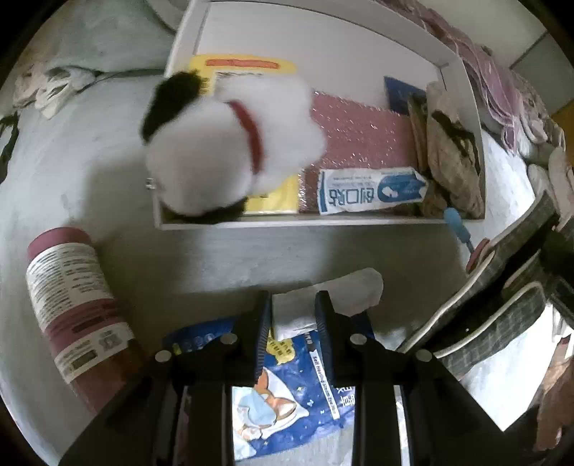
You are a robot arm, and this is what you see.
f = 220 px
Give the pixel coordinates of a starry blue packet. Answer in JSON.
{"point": [297, 394]}
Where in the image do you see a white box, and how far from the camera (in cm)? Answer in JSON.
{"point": [320, 220], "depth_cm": 11}
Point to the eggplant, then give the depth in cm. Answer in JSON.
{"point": null, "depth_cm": null}
